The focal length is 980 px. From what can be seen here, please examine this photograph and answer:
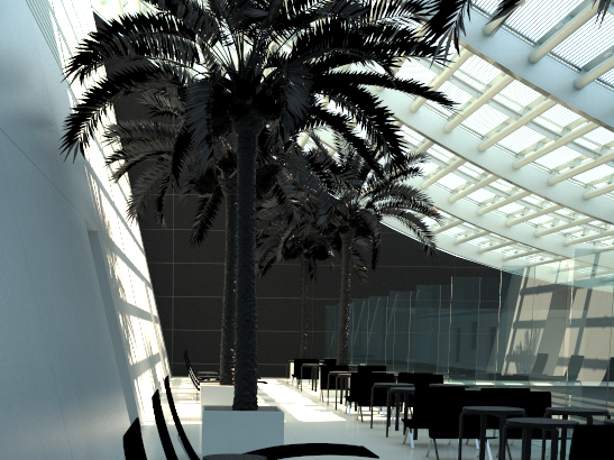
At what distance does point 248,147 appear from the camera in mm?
12605

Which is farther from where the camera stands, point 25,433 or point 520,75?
point 520,75

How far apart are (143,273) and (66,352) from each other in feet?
72.2

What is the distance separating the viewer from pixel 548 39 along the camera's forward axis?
60.1 feet

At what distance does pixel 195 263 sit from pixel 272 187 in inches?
690

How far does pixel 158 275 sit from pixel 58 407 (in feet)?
96.0

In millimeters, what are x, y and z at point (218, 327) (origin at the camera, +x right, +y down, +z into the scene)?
(-3294, 3532, 36778)

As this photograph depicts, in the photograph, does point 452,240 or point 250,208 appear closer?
point 250,208

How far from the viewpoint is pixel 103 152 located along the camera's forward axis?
23540 millimetres

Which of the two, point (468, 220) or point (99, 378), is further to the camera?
point (468, 220)

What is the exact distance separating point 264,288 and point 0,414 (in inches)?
1246

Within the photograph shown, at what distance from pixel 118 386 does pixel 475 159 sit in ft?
46.4

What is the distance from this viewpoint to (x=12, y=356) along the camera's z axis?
631 cm

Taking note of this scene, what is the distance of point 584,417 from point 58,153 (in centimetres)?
732

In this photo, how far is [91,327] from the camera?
11.7m

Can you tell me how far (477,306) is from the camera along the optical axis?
1794 centimetres

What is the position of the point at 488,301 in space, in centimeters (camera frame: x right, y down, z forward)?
(313, 124, 1738)

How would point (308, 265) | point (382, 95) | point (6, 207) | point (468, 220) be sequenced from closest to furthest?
point (6, 207) < point (382, 95) < point (468, 220) < point (308, 265)

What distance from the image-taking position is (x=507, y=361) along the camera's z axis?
15.0 m

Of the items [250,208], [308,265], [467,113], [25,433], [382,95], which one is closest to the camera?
[25,433]

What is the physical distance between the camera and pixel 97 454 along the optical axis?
9.35 meters

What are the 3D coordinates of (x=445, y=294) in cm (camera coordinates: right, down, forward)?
(280, 131, 2041)

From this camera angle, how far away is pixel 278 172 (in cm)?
1854
